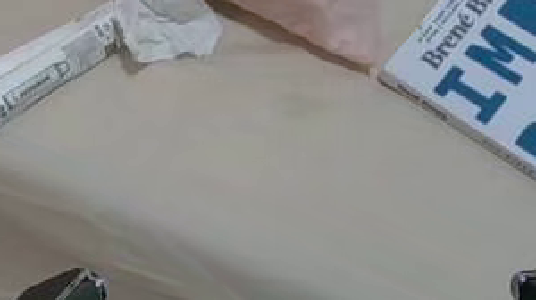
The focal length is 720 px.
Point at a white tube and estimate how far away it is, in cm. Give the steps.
Pixel: (75, 47)
Edges: (15, 51), (44, 96)
Size in the image = √((44 - 15)² + (96 - 51)²) = 54 px
Actual size ≈ 3.4 cm
Depth = focal length · actual size / size in the image = 720 · 3.4 / 54 = 45.3 cm
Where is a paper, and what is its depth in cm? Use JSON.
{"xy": [167, 24], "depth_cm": 47.4}
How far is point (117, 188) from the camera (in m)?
0.421
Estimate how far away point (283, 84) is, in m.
0.472
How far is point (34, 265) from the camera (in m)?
0.470
